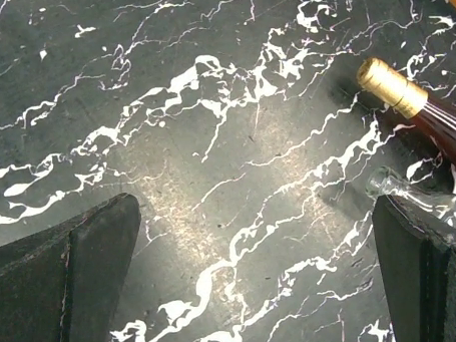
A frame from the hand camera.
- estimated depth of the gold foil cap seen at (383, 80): 38.5 centimeters
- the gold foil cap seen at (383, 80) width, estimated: 2.8 centimeters
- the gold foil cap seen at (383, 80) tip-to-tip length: 6.6 centimeters
